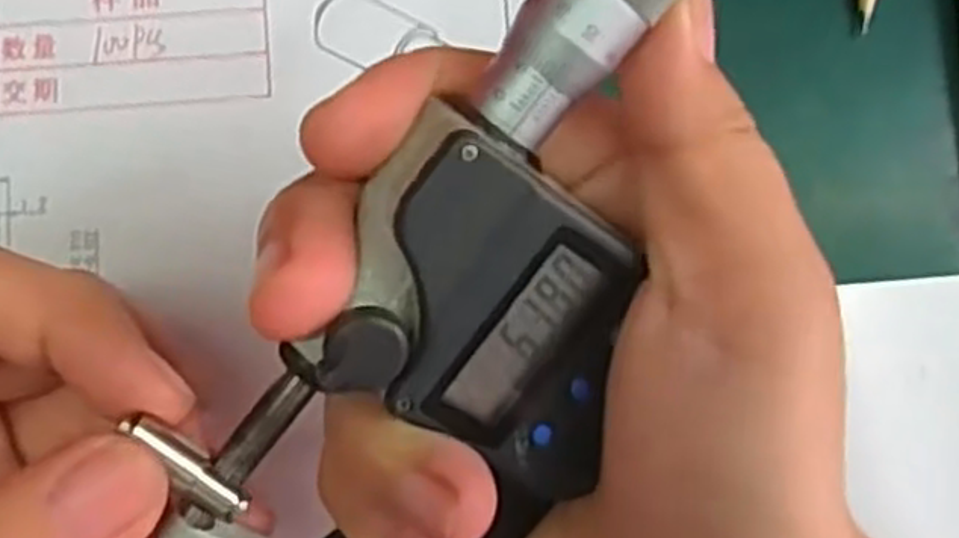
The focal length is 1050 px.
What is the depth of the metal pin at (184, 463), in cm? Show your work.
Edge pixels: (134, 416), (235, 521)
Physical span ≈ 2.3 cm
Span in the image = √((235 - 134)² + (521 - 416)²) = 146 px
Distance = focal length · physical span / span in the image = 1050 · 2.3 / 146 = 16.5 cm
